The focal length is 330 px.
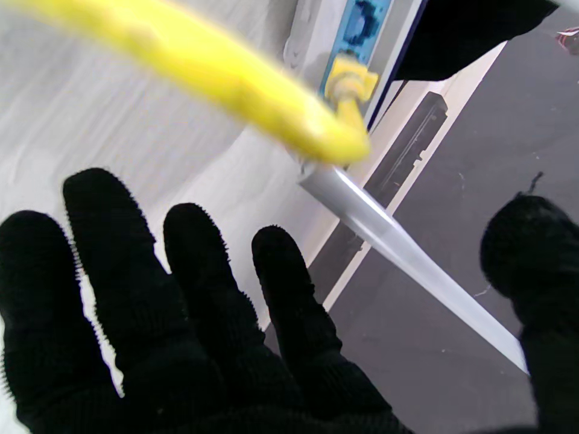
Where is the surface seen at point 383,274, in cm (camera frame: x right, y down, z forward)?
(13.5, 8.3, 47.8)

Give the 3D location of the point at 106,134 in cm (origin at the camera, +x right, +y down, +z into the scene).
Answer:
(-7.6, -3.5, 13.5)

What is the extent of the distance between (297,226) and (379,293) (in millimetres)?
163

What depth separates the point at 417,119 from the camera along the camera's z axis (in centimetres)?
53.5

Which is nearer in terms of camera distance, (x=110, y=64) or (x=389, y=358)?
(x=110, y=64)

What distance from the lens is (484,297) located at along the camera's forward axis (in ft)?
1.442

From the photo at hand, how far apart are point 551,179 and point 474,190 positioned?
0.100m

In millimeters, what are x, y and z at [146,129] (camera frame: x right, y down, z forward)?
(-66, -41, 150)

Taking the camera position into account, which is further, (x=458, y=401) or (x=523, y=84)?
(x=523, y=84)

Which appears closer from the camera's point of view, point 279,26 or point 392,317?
point 279,26

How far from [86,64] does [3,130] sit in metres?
0.035

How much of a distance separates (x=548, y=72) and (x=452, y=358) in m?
0.460

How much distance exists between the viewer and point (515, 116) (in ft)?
1.660

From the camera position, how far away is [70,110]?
0.118m

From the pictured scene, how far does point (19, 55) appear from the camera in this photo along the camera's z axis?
0.321ft

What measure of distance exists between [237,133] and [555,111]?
1.717ft

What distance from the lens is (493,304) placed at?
43.5 centimetres

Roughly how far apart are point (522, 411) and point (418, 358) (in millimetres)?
126

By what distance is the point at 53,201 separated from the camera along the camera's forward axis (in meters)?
0.129

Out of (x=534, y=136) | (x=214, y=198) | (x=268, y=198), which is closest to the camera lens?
(x=214, y=198)

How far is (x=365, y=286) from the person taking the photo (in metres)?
0.480

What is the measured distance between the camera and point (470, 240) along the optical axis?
465 millimetres

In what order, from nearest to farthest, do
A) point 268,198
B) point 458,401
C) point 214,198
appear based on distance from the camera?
1. point 214,198
2. point 268,198
3. point 458,401
